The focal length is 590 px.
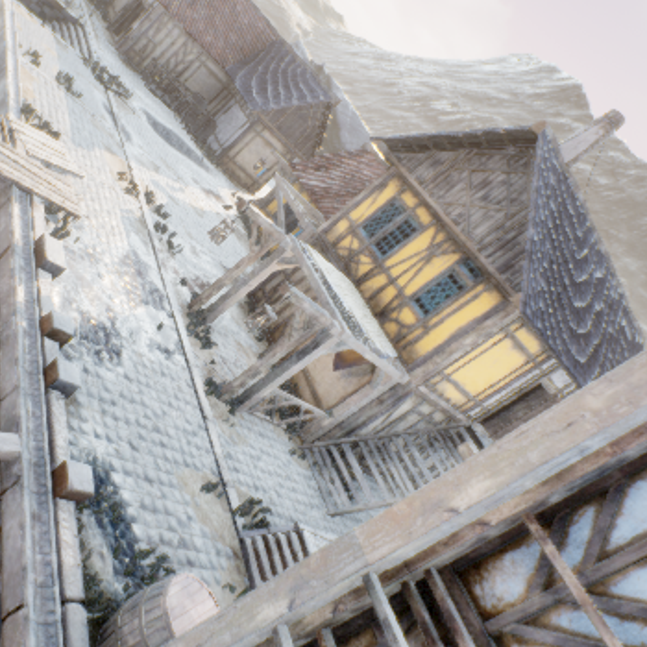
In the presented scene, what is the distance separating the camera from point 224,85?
2875 centimetres

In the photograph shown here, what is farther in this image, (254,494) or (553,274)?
(553,274)

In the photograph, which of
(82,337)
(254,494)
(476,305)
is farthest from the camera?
(476,305)

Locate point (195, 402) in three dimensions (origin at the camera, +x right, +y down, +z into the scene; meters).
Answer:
(-2.62, 1.53, 11.66)

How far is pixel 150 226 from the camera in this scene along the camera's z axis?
601 inches

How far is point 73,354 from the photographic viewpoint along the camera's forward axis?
30.2ft

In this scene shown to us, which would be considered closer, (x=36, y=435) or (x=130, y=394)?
(x=36, y=435)

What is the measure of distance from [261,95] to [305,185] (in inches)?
256

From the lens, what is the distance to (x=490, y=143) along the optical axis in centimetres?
1544

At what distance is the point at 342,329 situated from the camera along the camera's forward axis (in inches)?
480

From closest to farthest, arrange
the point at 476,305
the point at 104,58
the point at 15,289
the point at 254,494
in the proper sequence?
the point at 15,289, the point at 254,494, the point at 476,305, the point at 104,58

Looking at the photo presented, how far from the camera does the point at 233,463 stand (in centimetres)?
1150

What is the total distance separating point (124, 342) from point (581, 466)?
8449 mm

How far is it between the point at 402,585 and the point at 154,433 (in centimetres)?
618

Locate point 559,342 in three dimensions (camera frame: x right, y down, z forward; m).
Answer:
(5.29, 0.36, 14.86)

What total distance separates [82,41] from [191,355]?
17.0m

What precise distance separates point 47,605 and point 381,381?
9.49m

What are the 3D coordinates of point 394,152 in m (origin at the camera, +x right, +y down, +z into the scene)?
(1.93, -4.97, 17.18)

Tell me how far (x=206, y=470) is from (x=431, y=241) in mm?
8543

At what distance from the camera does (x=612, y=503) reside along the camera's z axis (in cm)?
447

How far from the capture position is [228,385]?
12.5 meters

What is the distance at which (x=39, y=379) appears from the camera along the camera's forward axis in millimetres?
8070

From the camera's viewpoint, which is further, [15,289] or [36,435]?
[15,289]
